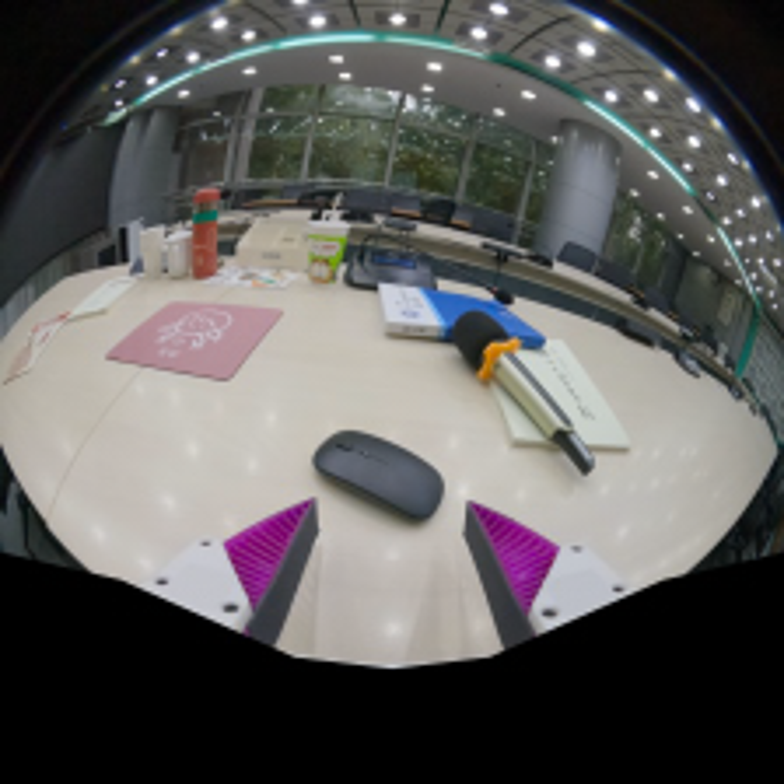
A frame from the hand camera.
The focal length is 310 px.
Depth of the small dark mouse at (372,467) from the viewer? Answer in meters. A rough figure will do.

0.24 meters

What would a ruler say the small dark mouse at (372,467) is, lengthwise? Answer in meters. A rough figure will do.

0.10 meters

